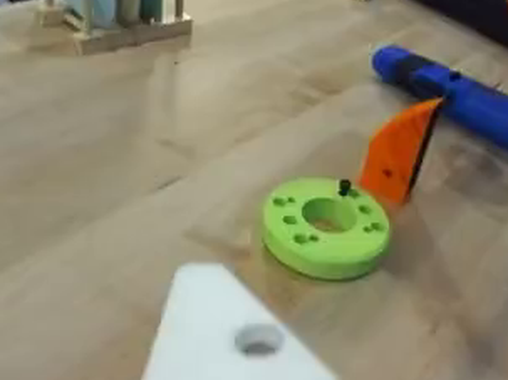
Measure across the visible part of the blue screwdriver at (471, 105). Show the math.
True span ≈ 4.4 cm
Opposite edges: (461, 126), (482, 84)
Span in the image = √((482 - 461)² + (126 - 84)²) = 47 px
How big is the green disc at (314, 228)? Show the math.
True span ≈ 8.7 cm
Opposite edges: (264, 228), (389, 228)
Span in the image = 389 - 264 = 125 px
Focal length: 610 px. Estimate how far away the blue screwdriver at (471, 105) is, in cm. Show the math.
Distance = focal length × true span / span in the image = 610 × 4.4 / 47 = 57.1 cm
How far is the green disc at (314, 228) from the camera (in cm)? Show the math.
Distance = focal length × true span / span in the image = 610 × 8.7 / 125 = 42.5 cm
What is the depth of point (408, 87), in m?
0.621
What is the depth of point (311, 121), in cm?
55.1
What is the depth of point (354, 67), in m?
0.662
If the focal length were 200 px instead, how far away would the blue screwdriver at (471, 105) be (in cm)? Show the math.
Distance = focal length × true span / span in the image = 200 × 4.4 / 47 = 18.7 cm
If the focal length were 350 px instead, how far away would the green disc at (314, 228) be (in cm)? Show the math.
Distance = focal length × true span / span in the image = 350 × 8.7 / 125 = 24.4 cm
